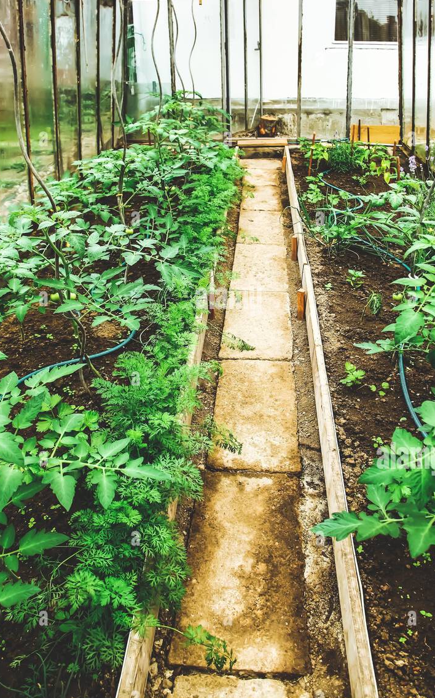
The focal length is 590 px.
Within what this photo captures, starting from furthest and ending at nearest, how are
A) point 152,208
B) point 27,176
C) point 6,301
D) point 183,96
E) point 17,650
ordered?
point 183,96
point 27,176
point 152,208
point 6,301
point 17,650

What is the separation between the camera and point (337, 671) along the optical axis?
1973 millimetres

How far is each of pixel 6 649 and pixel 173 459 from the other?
79 cm

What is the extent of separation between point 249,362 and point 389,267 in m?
1.43

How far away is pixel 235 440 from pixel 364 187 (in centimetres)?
426

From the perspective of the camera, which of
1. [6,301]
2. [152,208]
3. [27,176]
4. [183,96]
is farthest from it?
[183,96]

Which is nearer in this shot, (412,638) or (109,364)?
(412,638)

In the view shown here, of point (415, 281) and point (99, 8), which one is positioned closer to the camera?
point (415, 281)

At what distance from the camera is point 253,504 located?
2.62 meters

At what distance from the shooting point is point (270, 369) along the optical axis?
3554 millimetres

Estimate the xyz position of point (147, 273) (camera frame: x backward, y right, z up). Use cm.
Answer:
(-417, -49, 54)

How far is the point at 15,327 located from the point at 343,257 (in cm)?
244

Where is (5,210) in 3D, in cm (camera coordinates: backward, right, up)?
(-455, -164, 107)

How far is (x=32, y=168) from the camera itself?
7.62ft

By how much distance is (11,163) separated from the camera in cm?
458

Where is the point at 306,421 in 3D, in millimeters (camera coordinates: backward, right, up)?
(-3103, 468, -378)

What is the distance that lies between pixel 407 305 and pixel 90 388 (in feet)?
5.18

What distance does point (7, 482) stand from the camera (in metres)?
1.70

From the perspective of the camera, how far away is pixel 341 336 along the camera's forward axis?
347cm

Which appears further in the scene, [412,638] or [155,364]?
[155,364]

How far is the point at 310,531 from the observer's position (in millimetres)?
2483

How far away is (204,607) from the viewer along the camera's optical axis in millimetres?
2191

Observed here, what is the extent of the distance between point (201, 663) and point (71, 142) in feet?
17.2
